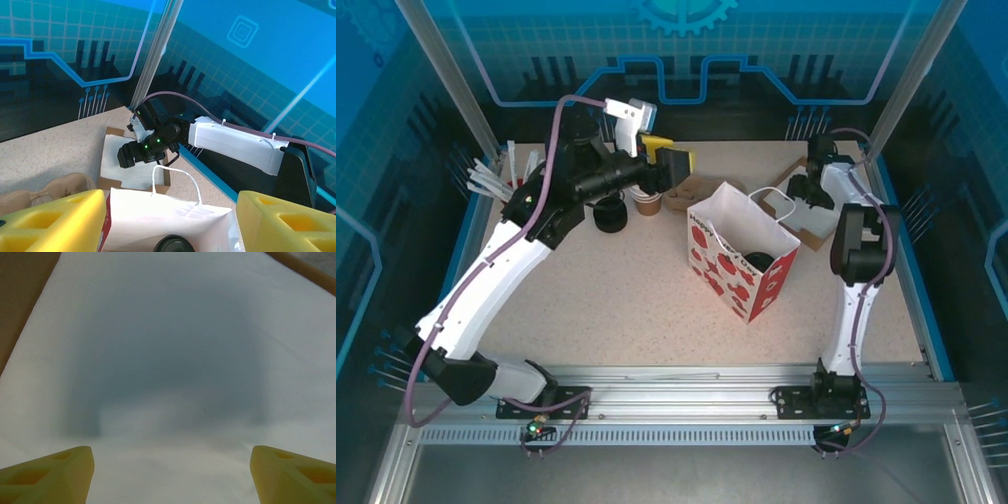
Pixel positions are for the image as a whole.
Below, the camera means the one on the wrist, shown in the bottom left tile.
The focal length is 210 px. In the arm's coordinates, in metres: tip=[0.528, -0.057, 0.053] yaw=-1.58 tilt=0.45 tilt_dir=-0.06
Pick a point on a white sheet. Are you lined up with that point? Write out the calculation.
White sheet: pixel (168, 357)
Going straight down, the gripper lands at: (170, 444)
Offset right in the image ~ 0.000 m
Offset up in the image ~ 0.046 m
Image right, in the arm's axes = (cos(yaw), sin(yaw)) = (cos(-1.58), sin(-1.58)) = (-0.009, -1.000)
Image up, in the arm's axes = (-sin(yaw), cos(yaw)) = (1.000, -0.009)
Move = offset right * image right + offset up * image up = 0.000 * (-0.009, -1.000) + 0.046 * (1.000, -0.009) = (0.046, 0.000) m
Goal = tip + move = (0.528, -0.057) + (0.046, 0.000) = (0.574, -0.057) m
Length of the move = sqrt(0.046**2 + 0.000**2) = 0.046 m
Lined up (within 0.02 m)? 0.046 >= 0.02, so no
